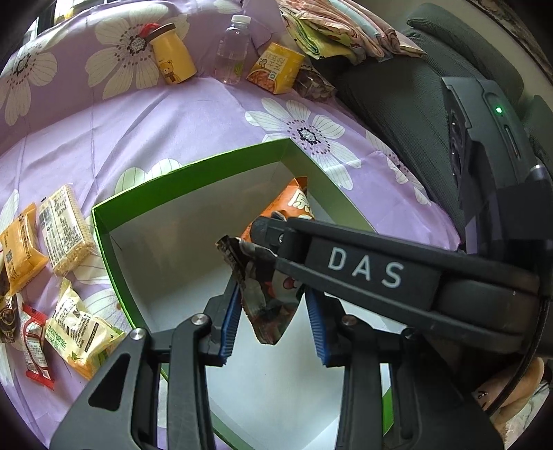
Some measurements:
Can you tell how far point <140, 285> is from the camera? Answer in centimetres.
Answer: Around 16.0 centimetres
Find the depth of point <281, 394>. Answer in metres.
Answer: Around 0.152 metres
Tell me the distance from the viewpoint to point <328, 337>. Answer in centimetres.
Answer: Around 7.2 centimetres
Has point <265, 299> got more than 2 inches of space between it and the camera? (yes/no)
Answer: Yes
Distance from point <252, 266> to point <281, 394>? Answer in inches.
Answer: Around 5.8 inches
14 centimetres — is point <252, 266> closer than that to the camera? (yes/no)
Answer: Yes
